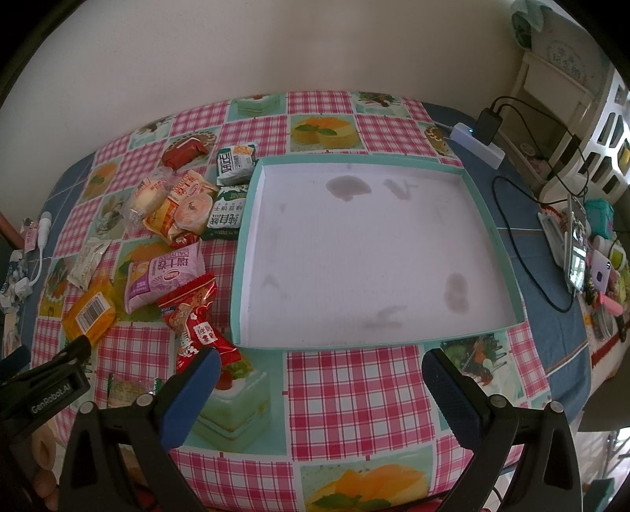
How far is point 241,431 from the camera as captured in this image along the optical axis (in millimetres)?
170

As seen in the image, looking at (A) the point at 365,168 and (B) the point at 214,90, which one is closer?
(A) the point at 365,168

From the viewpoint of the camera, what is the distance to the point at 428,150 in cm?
34.1

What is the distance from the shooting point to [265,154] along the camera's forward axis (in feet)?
1.072

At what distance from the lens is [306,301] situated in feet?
0.747

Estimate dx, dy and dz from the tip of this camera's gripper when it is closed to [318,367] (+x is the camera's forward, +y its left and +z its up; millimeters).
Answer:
(74, 2, -43)

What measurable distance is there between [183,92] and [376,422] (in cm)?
68.2

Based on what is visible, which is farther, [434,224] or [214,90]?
[214,90]

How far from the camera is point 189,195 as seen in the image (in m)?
0.254

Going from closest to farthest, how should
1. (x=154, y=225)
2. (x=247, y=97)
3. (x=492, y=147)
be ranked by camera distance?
(x=154, y=225) → (x=492, y=147) → (x=247, y=97)

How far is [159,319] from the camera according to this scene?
219 mm

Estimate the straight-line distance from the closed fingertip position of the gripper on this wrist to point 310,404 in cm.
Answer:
9.0

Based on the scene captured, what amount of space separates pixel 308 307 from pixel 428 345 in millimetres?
122

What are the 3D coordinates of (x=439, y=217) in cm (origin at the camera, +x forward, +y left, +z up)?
(27.5, -15.3, 7.6)

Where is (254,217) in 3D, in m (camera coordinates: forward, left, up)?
(0.262, 0.073, 0.067)

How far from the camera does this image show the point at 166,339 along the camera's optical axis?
21.0cm

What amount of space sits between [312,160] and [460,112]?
493mm

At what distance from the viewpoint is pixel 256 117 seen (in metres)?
0.370

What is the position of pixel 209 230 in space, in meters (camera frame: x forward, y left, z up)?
(0.245, 0.121, 0.052)

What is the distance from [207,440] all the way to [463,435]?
0.663ft

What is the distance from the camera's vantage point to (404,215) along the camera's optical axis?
27.5cm

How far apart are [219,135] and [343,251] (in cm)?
32.4

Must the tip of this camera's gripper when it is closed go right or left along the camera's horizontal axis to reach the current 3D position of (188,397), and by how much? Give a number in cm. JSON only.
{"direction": "left", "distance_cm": 4.8}

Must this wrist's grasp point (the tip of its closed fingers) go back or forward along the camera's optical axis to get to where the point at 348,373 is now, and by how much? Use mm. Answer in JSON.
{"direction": "forward", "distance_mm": 71}

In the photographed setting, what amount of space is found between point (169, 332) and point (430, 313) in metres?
0.269

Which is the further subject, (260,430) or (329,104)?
(329,104)

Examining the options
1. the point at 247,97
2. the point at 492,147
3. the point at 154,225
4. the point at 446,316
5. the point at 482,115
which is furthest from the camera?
the point at 247,97
